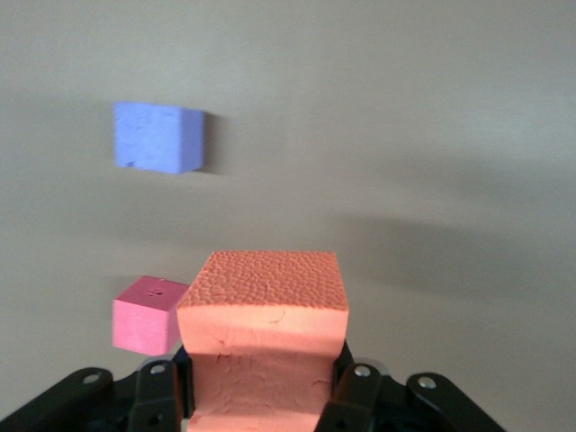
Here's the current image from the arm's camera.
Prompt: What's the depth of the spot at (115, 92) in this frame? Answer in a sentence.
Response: Looking through the camera, the spot at (115, 92) is about 36.0 centimetres away.

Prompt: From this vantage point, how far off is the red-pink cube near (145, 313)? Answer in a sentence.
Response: The estimated depth of the red-pink cube near (145, 313) from the camera is 36.2 centimetres.

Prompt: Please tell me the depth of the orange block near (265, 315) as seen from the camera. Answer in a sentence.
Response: The estimated depth of the orange block near (265, 315) from the camera is 11.8 centimetres.

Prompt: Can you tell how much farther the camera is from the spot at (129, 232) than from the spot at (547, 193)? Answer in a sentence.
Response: The difference in camera distance, the spot at (129, 232) minus the spot at (547, 193), is 6.4 centimetres.

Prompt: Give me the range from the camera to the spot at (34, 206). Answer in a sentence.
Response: The estimated depth of the spot at (34, 206) from the camera is 40.7 centimetres.

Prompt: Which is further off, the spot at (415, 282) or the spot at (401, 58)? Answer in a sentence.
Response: From the camera's viewpoint, the farther of the spot at (415, 282) and the spot at (401, 58) is the spot at (415, 282).

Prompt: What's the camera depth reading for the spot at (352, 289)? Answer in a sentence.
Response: From the lens, the spot at (352, 289) is about 38.8 centimetres away.

